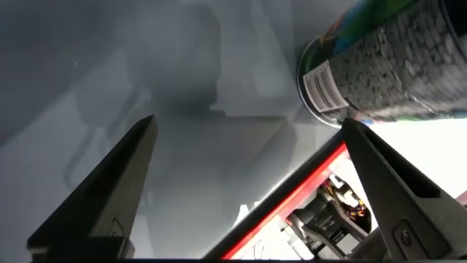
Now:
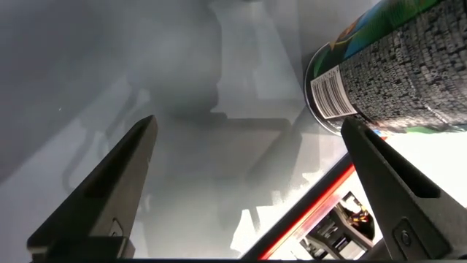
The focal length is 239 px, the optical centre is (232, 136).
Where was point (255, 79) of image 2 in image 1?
[253, 77]
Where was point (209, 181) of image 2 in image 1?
[209, 175]
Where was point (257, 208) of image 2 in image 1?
[256, 201]
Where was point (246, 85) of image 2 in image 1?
[245, 81]
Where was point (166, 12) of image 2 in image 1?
out of view
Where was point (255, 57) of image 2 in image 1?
[254, 55]
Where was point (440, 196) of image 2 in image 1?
on the gripper
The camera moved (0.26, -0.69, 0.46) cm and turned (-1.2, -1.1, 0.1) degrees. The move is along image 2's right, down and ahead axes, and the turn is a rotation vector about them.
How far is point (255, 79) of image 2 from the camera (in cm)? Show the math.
Match in image 1: (253, 77)
Lens distortion: small
Corrected for the turn = (253, 77) rotated by (1.2, 1.1, -0.1) degrees = (258, 72)
Parallax in y = 72 - 79 = -7 px, too small to triangulate
Depth ≈ 16.0 cm
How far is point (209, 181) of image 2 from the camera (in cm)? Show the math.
Match in image 1: (209, 175)
Lens distortion: small
Corrected for the turn = (209, 175) rotated by (1.2, 1.1, -0.1) degrees = (214, 170)
Parallax in y = 170 - 181 = -11 px
Pixels from centre = 170 - 136 = 34 px
Depth = (focal length × move down - pixels from centre × move ahead) / parallax = (239 × (-0.69) - 34 × 0.46) / (-11) = (-164.91 - 15.64) / (-11) = -180.55 / (-11) = 16.4 cm
